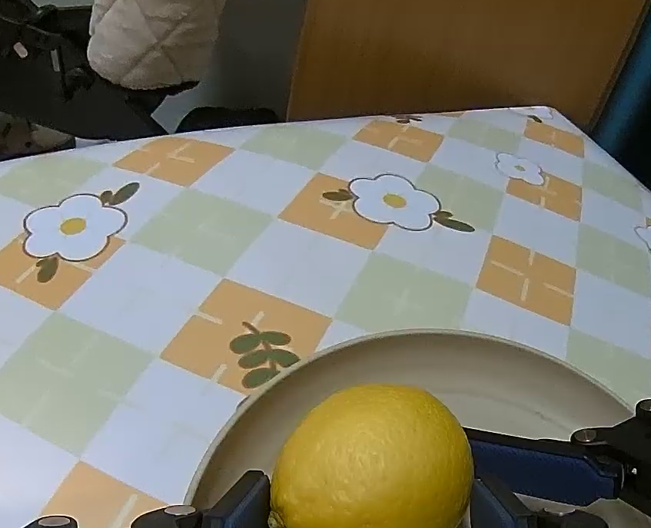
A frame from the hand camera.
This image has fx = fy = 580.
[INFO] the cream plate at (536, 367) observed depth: 219mm
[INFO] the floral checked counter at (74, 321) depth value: 231mm
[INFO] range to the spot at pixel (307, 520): 137mm
